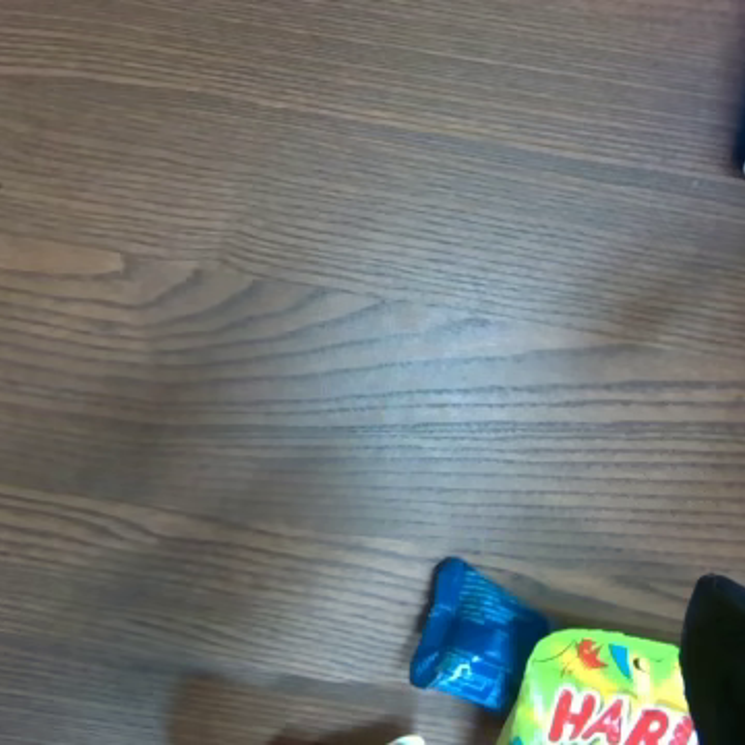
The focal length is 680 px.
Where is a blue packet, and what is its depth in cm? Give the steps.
Location: (481, 634)
Endpoints: (462, 696), (496, 587)
Apparent span = sqrt((496 - 462)^2 + (696 - 587)^2) = 114 px
Physical span ≈ 5.2 cm
Depth = focal length * physical span / apparent span = 680 * 5.2 / 114 = 31.0 cm
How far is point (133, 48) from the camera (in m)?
0.35
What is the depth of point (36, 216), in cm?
33.9
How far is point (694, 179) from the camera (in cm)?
35.4
